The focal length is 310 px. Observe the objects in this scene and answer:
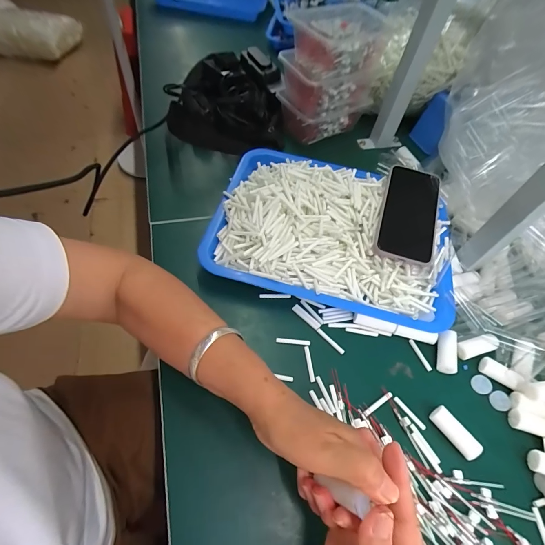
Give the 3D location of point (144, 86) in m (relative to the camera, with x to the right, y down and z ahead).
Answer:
(-0.430, -0.625, 1.044)

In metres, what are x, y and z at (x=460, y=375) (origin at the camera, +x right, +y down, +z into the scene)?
(0.225, 0.123, 0.371)

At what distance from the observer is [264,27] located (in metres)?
0.73

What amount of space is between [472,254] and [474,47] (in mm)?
337

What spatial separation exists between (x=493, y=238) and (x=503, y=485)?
0.899ft

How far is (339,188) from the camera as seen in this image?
17.46 inches

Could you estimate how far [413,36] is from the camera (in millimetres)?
462

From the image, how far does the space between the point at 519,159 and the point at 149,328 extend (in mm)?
529

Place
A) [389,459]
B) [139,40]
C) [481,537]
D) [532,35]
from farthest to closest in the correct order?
[139,40] > [532,35] > [481,537] > [389,459]

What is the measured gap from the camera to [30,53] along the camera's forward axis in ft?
6.01

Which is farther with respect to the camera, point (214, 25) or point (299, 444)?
point (214, 25)

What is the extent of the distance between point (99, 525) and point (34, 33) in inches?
96.30

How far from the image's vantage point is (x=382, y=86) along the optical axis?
58.3cm

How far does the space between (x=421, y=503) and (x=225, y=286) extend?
0.31 metres

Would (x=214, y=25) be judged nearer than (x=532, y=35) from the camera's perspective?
No

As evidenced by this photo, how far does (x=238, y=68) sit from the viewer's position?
0.56m

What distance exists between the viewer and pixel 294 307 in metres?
0.39

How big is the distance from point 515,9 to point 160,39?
2.542ft

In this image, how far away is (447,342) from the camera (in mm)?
375

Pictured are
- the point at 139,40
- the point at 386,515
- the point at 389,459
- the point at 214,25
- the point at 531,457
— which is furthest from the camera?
the point at 139,40

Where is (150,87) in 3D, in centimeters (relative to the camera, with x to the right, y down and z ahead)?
(-40.1, -60.8, 101.9)

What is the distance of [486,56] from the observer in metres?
0.47

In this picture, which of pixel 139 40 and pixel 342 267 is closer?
pixel 342 267
